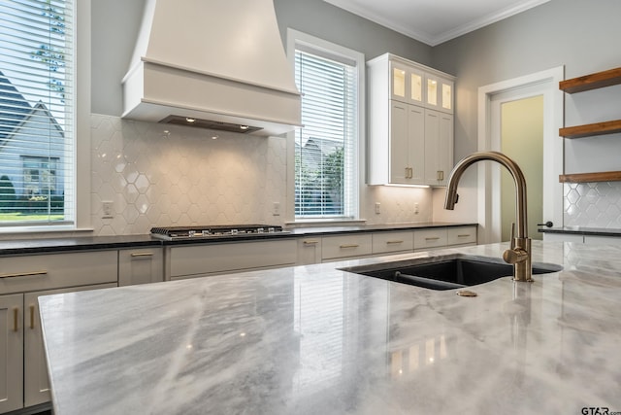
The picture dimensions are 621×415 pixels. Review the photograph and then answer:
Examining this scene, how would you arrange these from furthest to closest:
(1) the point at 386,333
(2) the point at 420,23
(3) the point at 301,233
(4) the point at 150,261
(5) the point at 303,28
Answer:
1. (2) the point at 420,23
2. (5) the point at 303,28
3. (3) the point at 301,233
4. (4) the point at 150,261
5. (1) the point at 386,333

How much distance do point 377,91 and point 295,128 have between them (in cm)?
139

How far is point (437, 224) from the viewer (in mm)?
4098

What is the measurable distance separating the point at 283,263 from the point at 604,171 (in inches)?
110

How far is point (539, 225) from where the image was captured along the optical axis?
12.5 feet

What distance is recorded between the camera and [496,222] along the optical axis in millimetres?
4293

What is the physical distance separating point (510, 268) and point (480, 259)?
0.13m

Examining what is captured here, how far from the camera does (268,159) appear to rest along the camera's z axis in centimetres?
337

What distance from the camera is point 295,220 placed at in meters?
3.56

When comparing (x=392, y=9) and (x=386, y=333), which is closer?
(x=386, y=333)

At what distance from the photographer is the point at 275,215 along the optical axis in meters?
3.40

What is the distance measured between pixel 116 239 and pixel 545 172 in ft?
12.3

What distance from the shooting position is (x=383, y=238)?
3383 millimetres

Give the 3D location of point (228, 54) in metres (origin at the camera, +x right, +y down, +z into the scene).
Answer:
(-0.53, -0.99, 2.59)

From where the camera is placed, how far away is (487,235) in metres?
4.31

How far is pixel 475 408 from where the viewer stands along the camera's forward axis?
0.42 m

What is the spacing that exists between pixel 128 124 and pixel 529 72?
145 inches

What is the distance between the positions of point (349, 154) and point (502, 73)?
1815mm

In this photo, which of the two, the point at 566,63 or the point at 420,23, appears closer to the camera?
the point at 566,63

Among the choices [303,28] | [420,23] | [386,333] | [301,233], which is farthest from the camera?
[420,23]

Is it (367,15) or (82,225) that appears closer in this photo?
(82,225)

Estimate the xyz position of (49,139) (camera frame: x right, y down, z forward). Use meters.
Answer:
(-1.64, -0.43, 2.51)

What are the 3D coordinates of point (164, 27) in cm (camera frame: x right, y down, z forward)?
(-87, -107, 237)
